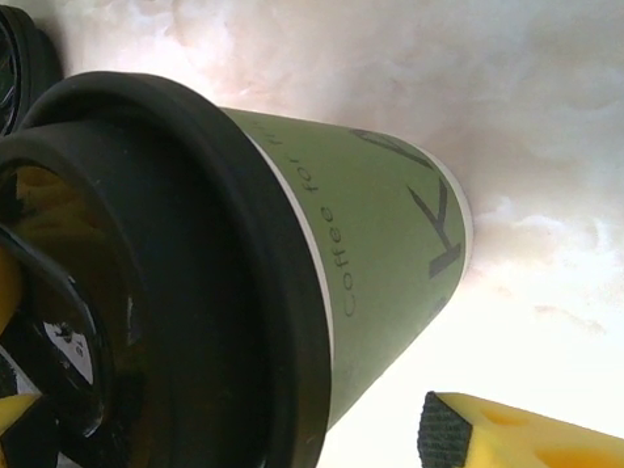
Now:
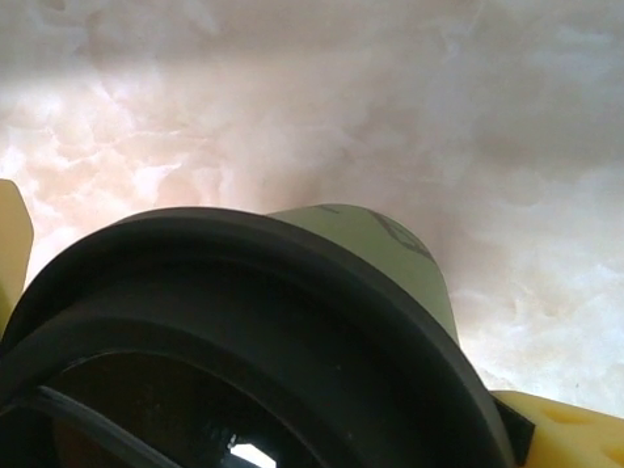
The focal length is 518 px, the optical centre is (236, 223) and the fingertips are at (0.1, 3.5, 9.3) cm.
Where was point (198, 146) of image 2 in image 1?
[264, 101]
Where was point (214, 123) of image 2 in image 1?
[276, 76]
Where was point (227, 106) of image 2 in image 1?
[286, 57]
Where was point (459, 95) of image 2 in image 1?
out of view
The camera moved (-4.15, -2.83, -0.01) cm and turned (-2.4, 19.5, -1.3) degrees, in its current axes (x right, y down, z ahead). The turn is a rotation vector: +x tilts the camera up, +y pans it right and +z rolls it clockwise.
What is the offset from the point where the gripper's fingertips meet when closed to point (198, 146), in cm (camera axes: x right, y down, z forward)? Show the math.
Match in image 1: (264, 101)
Lens distortion: small
Corrected for the turn = (264, 101) rotated by (2.4, -19.5, 1.3) degrees = (86, 71)
Parallax in x = 86 - 198 = -112 px
Pixels from centre = 86 - 236 = -150 px
Depth = (focal length * move right - pixels from centre * move ahead) / parallax = (518 * (-4.15) - (-150) * (-0.01)) / (-112) = (-2149.7 - 1.5) / (-112) = -2151.2 / (-112) = 19.2 cm
Right of the camera = (x - centre x) * depth / focal length = (198 - 236) * 19.2 / 518 = -1.4 cm
Down from the camera = (y - centre y) * depth / focal length = (146 - 223) * 19.2 / 518 = -2.9 cm
From the fingertips = (right, down, depth) - fingertips = (-1.4, -2.9, 19.2) - (0.1, 3.5, 9.3) = (-1.5, -6.4, 9.9) cm
Would closing now pinch that exact spot? no
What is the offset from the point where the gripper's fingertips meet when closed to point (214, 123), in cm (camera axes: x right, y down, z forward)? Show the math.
Match in image 1: (276, 76)
Lens distortion: small
Corrected for the turn = (276, 76) rotated by (2.4, -19.5, 1.3) degrees = (100, 46)
Parallax in x = 100 - 214 = -114 px
Pixels from centre = 100 - 236 = -136 px
Depth = (focal length * move right - pixels from centre * move ahead) / parallax = (518 * (-4.15) - (-136) * (-0.01)) / (-114) = (-2149.7 - 1.36) / (-114) = -2151.06 / (-114) = 18.9 cm
Right of the camera = (x - centre x) * depth / focal length = (214 - 236) * 18.9 / 518 = -0.8 cm
Down from the camera = (y - centre y) * depth / focal length = (123 - 223) * 18.9 / 518 = -3.6 cm
From the fingertips = (right, down, depth) - fingertips = (-0.8, -3.6, 18.9) - (0.1, 3.5, 9.3) = (-0.9, -7.1, 9.6) cm
Would closing now pinch that exact spot? no
